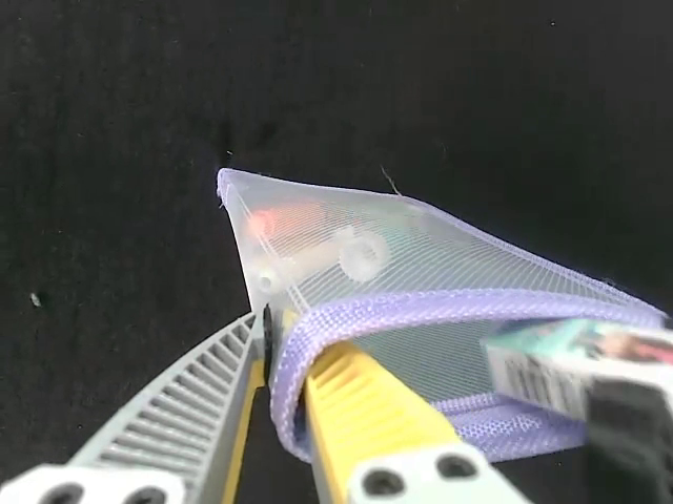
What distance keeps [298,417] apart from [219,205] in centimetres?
17.7

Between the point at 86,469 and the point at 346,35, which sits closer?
the point at 86,469

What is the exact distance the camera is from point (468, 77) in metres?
0.296

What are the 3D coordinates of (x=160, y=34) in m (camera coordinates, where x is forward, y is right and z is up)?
(0.274, -0.101, 0.126)

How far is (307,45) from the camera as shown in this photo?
0.285 metres

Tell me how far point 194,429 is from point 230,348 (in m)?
0.031

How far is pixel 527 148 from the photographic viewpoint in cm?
29.9

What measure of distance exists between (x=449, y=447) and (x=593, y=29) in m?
0.329

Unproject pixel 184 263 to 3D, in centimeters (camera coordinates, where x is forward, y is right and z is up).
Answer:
(26.6, -8.5, -0.5)

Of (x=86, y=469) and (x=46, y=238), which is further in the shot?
(x=46, y=238)

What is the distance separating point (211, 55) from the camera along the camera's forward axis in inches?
10.89

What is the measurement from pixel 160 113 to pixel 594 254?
0.277 meters

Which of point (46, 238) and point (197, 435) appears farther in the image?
point (46, 238)

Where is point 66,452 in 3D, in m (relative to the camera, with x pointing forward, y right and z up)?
(0.251, -0.142, -0.105)

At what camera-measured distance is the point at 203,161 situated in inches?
10.70

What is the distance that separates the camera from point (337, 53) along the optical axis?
0.940ft

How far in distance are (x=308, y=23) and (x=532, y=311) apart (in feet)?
0.747

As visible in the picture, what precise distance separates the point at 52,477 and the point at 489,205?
268 millimetres

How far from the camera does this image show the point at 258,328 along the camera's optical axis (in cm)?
12.9

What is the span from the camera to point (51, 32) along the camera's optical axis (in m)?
0.266

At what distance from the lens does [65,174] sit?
262 mm
